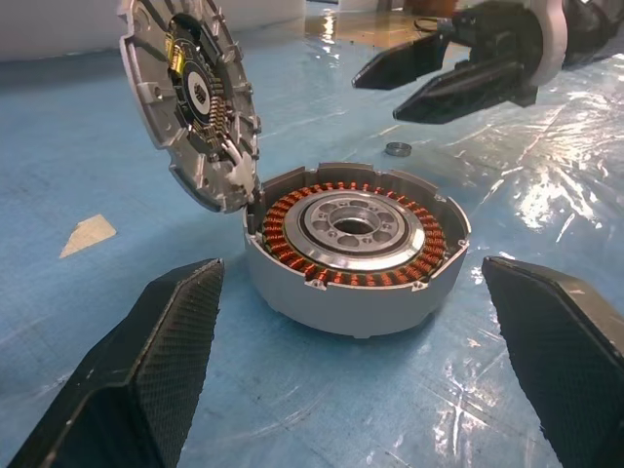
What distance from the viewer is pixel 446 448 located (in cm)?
11.8

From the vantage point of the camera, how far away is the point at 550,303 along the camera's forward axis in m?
0.073

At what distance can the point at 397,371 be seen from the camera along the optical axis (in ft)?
0.459

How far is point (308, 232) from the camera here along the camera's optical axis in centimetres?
16.3

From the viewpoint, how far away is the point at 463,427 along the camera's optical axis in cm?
12.3

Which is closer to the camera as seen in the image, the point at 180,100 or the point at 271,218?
the point at 180,100

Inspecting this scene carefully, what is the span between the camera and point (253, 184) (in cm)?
17.0

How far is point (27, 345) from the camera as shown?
14.5 cm

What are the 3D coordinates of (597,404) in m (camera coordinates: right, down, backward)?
(0.046, 0.027, -0.061)

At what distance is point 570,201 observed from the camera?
0.809 feet

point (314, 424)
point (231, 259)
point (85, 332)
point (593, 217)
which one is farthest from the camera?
point (593, 217)

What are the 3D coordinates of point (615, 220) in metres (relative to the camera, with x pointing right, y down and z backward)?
(0.184, -0.010, -0.228)

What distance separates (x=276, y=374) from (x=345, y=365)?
0.026 m

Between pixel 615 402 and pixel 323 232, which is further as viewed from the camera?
pixel 323 232

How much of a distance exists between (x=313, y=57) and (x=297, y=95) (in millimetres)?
208

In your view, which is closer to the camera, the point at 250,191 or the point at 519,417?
the point at 519,417

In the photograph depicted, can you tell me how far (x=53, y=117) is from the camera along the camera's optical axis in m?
0.341

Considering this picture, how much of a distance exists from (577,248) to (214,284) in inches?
7.86

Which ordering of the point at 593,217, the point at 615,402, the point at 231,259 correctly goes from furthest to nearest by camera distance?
the point at 593,217 > the point at 231,259 > the point at 615,402

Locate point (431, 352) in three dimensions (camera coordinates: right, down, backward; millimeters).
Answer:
(46, 45, -147)

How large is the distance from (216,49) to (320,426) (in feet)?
0.525

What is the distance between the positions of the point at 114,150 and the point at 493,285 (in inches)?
11.27

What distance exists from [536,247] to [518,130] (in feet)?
0.643
